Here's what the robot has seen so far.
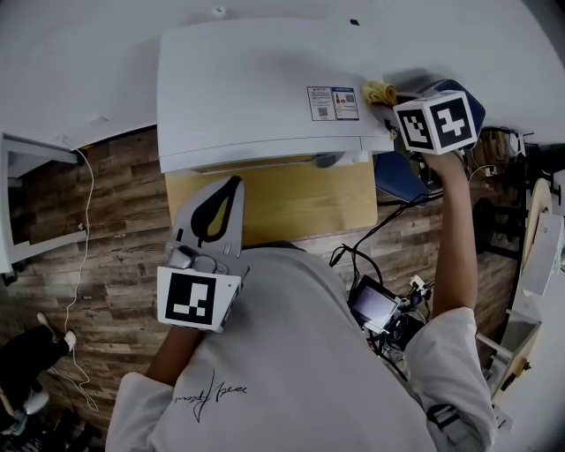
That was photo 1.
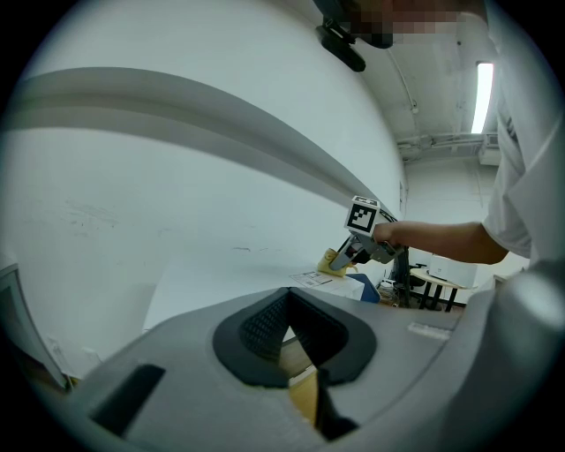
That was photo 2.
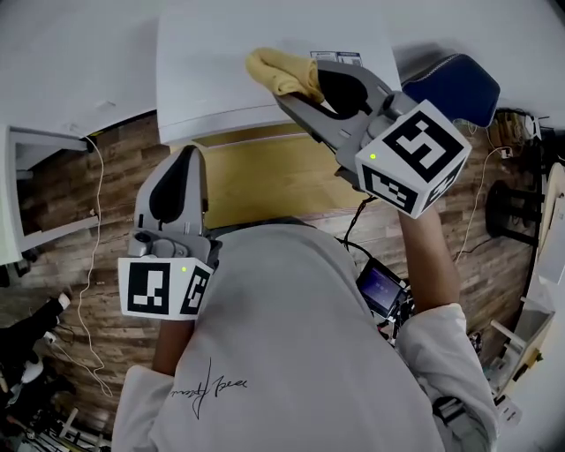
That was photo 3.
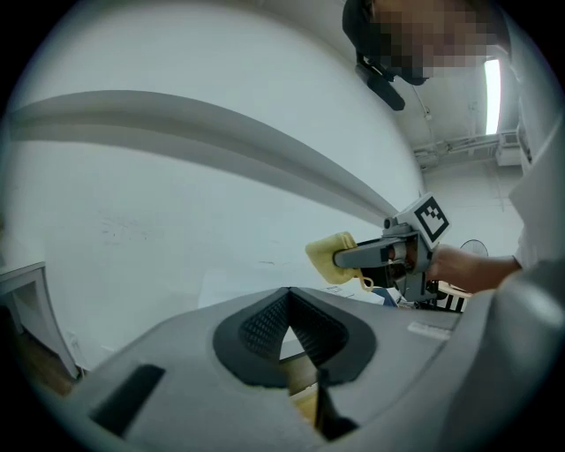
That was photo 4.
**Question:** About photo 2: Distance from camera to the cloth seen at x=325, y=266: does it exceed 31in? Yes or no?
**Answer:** No.

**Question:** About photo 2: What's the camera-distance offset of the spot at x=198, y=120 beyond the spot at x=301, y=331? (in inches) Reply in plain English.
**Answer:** The spot at x=198, y=120 is farther from the camera than the spot at x=301, y=331 by 11.5in.

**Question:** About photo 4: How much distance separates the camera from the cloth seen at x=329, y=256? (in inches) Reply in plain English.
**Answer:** The distance from the camera to the cloth seen at x=329, y=256 comes out to 7.9in.

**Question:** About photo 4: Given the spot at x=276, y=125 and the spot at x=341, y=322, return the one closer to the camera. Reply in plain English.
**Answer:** Of the spot at x=276, y=125 and the spot at x=341, y=322, the camera is closer to the spot at x=341, y=322.

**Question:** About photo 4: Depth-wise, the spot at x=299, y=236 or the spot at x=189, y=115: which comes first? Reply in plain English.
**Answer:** Looking at the spot at x=299, y=236 and the spot at x=189, y=115, what sits nearer the lens is the spot at x=189, y=115.

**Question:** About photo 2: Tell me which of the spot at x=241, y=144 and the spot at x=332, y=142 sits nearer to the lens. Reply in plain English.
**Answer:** The nearer to the camera, of the spot at x=241, y=144 and the spot at x=332, y=142, is the spot at x=241, y=144.

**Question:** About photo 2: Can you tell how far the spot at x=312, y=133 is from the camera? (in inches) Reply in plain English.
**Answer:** The distance from the camera to the spot at x=312, y=133 comes out to 20.1in.

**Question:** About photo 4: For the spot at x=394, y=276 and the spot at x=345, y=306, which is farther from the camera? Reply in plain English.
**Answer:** From the camera's viewpoint, the farther of the spot at x=394, y=276 and the spot at x=345, y=306 is the spot at x=394, y=276.

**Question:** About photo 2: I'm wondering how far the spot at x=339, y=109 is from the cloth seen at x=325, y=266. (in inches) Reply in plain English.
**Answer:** The distance separating the cloth seen at x=325, y=266 and the spot at x=339, y=109 is roughly 35.5in.

